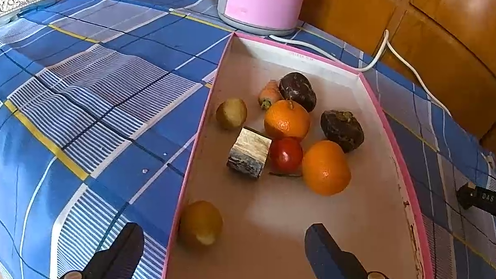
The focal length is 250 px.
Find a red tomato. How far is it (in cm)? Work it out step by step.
Position in the image: (286, 153)
Edges: (286, 137), (286, 173)
Apparent size = 173 − 137 = 36 px
True size ≈ 2.7 cm
Distance = focal length × true size ÷ apparent size = 250 × 2.7 ÷ 36 = 18.8 cm
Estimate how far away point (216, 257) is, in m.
0.14
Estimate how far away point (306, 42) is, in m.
0.39
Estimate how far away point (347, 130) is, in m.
0.21
